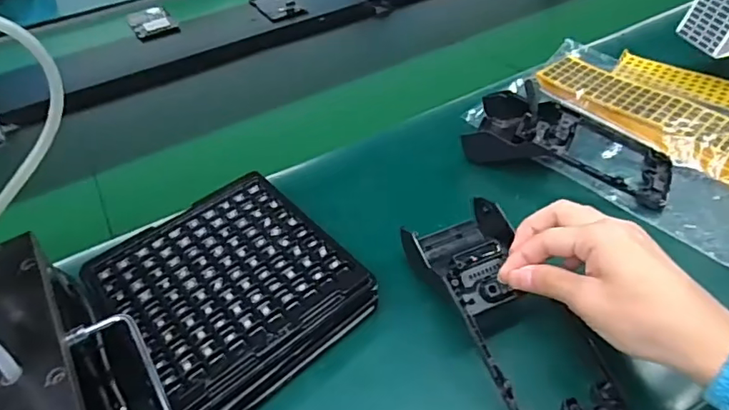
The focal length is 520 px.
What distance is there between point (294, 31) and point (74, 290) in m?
0.511

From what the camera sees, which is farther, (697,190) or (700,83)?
(700,83)

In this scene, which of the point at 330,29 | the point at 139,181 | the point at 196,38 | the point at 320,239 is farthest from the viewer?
the point at 196,38

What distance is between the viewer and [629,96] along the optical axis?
541 millimetres

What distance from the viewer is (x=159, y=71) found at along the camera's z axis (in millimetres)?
653

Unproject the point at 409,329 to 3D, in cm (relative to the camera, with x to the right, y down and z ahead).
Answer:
(3.3, 9.2, 39.7)

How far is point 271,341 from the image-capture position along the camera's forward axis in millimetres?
341

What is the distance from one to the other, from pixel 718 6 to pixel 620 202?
0.866ft

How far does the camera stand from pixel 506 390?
1.101 feet

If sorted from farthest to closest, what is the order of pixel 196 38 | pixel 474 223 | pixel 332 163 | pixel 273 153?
1. pixel 196 38
2. pixel 273 153
3. pixel 332 163
4. pixel 474 223

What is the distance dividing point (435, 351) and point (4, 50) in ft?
2.617

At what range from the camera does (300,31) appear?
0.763 meters

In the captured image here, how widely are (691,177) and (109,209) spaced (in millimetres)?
557

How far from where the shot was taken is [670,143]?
0.496 meters

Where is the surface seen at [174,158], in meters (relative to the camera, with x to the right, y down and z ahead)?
(-0.233, -0.058, 0.631)

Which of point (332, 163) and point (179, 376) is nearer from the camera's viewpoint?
point (179, 376)

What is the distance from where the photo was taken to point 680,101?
20.87 inches

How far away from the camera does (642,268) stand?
301 mm

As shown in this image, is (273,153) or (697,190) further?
(273,153)

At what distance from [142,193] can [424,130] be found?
1.030 ft

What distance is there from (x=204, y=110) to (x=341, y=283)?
41.0 centimetres

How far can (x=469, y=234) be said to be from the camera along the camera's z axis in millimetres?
449

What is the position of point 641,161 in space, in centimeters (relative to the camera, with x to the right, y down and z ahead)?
(25.8, -4.2, 49.4)
